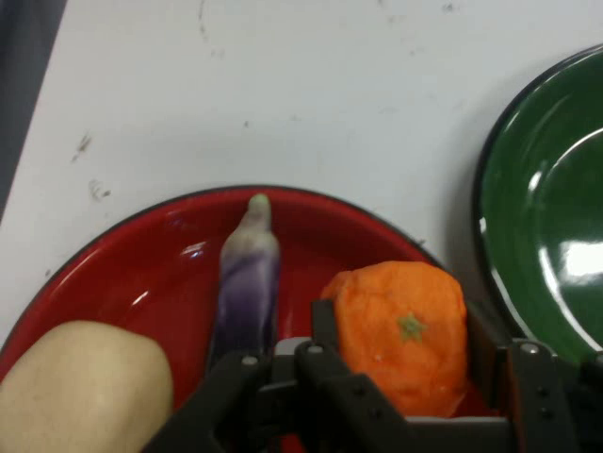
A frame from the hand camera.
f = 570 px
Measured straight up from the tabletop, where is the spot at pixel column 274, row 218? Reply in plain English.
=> Its height is 28 mm.
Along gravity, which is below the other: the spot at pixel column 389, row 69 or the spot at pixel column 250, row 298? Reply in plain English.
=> It's the spot at pixel column 389, row 69.
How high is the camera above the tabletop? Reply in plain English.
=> The camera is at 293 mm.
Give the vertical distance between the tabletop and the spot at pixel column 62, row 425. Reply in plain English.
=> Its height is 66 mm.
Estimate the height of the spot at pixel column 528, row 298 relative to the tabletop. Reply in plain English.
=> Its height is 21 mm.
